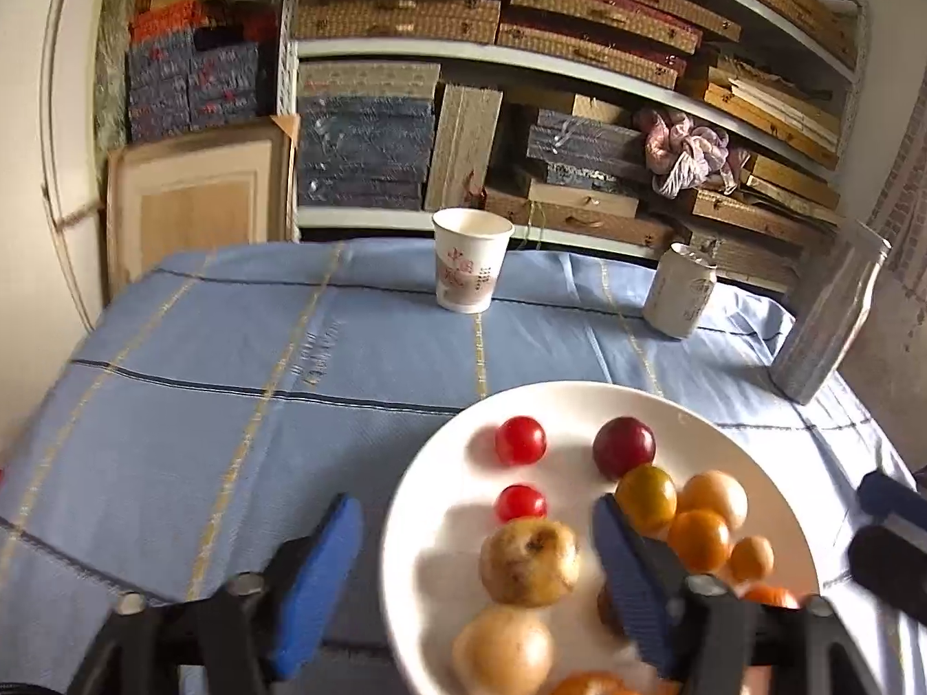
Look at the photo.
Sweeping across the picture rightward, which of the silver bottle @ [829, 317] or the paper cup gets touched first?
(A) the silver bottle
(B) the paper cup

B

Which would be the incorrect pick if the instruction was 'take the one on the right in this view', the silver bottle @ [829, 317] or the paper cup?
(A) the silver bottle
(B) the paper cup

B

